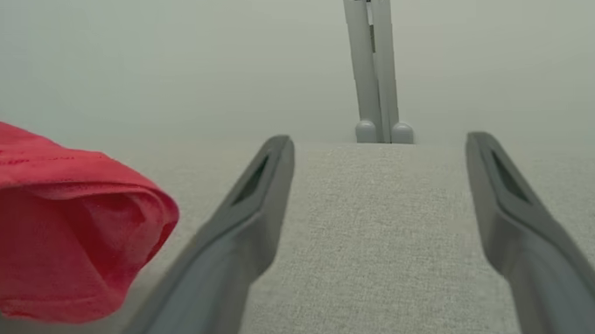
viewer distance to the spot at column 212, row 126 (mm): 935
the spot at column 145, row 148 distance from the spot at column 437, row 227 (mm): 385
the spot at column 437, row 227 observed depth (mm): 338
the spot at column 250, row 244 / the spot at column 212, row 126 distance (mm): 869
